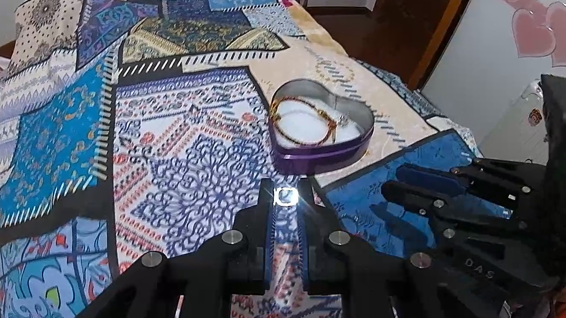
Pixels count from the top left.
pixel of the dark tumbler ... no dark tumbler in this image
pixel of the bed ... 74,145
